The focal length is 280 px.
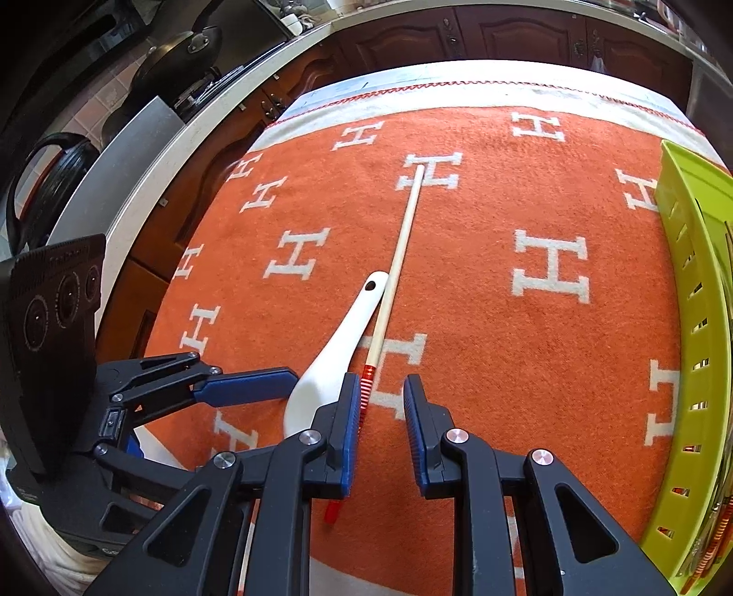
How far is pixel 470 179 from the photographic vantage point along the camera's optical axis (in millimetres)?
175

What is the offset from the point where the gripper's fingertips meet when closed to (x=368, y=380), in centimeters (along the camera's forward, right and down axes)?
(1.4, -0.7, -0.2)

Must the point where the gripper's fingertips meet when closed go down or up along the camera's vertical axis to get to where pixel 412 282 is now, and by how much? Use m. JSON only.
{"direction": "up", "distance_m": 0.054}

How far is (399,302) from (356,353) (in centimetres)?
3.7

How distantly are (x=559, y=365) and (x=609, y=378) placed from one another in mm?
30

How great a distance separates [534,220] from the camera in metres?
0.147

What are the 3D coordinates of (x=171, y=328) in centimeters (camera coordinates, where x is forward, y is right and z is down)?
(23.4, -21.5, 1.5)

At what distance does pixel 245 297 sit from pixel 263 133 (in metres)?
0.315

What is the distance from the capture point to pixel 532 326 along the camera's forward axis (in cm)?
12.7

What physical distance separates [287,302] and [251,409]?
76 mm

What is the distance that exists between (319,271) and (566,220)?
16.6cm

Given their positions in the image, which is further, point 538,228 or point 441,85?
point 441,85

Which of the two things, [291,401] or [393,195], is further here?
[393,195]

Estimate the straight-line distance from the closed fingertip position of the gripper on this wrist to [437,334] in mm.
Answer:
41

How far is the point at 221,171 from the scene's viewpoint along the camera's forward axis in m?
0.381

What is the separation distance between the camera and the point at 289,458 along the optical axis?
0.070 meters

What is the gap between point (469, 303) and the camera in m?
0.143

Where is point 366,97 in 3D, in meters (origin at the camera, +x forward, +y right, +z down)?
(0.286, -0.016, -0.279)

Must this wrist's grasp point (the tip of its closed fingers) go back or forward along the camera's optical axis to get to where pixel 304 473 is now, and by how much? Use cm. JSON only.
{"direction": "back", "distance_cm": 6.0}

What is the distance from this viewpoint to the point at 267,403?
0.528ft

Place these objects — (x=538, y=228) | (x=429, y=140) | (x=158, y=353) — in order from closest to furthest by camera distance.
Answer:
(x=538, y=228), (x=429, y=140), (x=158, y=353)

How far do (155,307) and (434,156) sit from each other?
1.331 feet

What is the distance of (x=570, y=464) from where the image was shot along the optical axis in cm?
9.4

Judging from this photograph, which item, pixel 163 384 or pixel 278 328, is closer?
pixel 163 384

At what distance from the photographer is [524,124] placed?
18.1cm

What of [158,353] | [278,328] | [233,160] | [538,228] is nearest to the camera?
[538,228]

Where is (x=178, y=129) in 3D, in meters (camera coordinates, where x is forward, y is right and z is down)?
(0.304, -0.336, -0.309)
